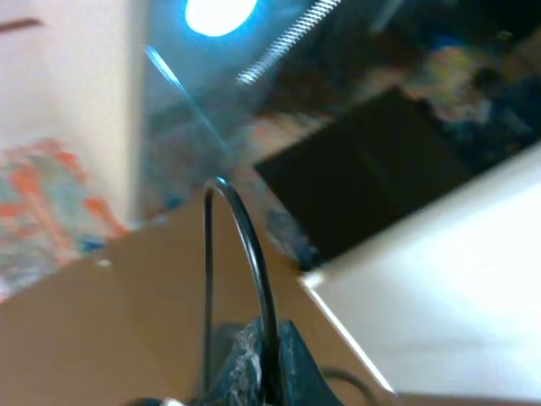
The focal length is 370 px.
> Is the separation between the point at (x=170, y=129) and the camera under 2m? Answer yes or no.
No.
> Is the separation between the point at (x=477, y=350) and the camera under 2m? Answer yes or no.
Yes.
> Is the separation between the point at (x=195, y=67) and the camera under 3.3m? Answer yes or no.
Yes.
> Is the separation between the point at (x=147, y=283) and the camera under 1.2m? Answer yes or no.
Yes.
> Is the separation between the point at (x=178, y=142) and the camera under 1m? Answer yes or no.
No.
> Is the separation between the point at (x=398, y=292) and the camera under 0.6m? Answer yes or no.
No.
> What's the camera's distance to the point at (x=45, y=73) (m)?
~2.26m.
